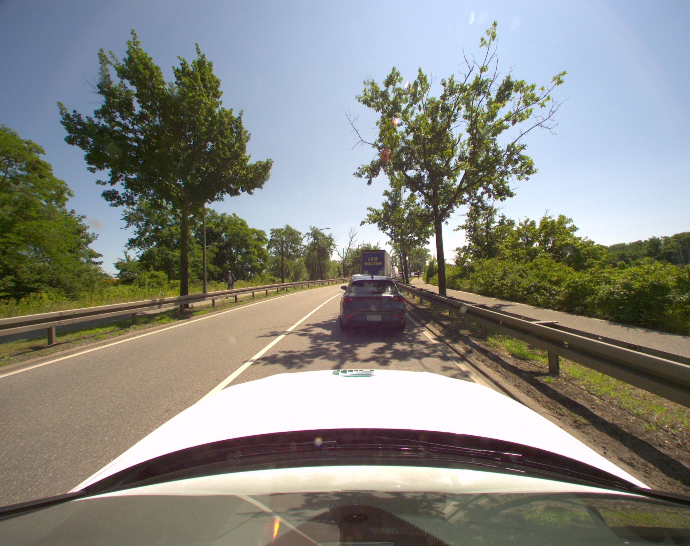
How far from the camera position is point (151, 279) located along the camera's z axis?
21121mm

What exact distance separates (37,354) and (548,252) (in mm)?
17631

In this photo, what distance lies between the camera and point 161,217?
2689 centimetres

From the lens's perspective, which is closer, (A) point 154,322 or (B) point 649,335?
(B) point 649,335

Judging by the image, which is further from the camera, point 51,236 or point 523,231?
point 51,236

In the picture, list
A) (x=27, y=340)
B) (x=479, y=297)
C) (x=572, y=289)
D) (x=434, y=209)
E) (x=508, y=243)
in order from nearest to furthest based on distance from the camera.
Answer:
(x=27, y=340), (x=572, y=289), (x=434, y=209), (x=479, y=297), (x=508, y=243)

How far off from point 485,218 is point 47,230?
29708mm

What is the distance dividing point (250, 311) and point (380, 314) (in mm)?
6726

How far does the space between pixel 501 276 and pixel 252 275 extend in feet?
111

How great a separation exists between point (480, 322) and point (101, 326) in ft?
33.6

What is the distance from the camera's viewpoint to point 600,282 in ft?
21.4

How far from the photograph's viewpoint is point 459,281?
680 inches

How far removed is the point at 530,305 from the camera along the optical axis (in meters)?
9.10

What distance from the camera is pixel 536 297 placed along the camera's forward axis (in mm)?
8873

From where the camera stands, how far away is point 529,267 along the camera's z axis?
1105cm

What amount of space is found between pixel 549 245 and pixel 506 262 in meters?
4.79

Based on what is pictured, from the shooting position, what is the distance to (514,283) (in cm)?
1096

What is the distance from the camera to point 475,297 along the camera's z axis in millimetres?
12561

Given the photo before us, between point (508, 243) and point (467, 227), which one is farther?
point (467, 227)

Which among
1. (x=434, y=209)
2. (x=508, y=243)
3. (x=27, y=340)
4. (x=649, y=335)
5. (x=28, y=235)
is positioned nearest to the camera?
(x=649, y=335)

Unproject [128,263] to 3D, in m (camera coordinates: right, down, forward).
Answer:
(-29.76, -1.13, 34.71)

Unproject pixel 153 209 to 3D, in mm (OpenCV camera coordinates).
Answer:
(-7533, -2351, 9908)

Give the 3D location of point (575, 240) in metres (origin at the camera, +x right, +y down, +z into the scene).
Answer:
(10.50, -1.40, 12.02)
